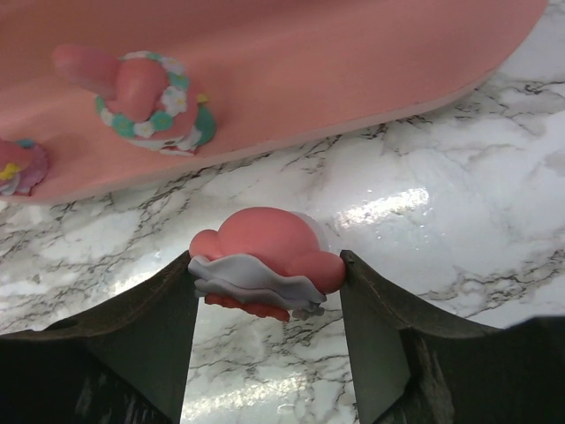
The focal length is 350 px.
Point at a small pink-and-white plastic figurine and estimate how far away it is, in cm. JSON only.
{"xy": [150, 102], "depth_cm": 14.0}
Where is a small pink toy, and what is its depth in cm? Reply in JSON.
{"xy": [266, 265], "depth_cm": 11.9}
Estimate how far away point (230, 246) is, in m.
0.124
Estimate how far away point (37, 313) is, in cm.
23.0
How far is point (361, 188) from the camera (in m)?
0.207
